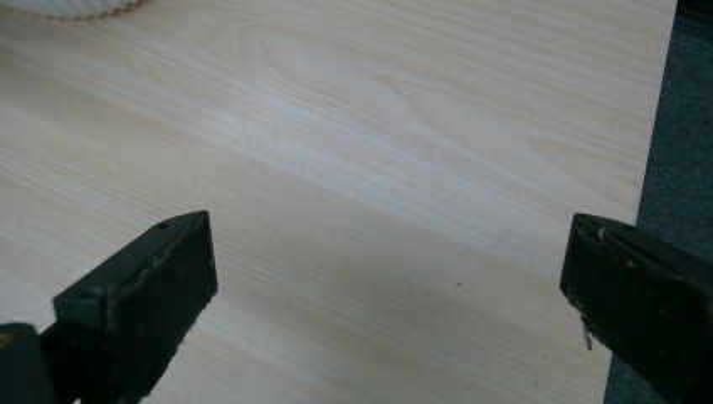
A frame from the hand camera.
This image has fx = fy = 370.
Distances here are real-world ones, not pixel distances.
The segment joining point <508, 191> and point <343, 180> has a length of 8 centimetres.
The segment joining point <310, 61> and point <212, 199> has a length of 9 centimetres.
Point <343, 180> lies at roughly 18 centimetres from the camera.
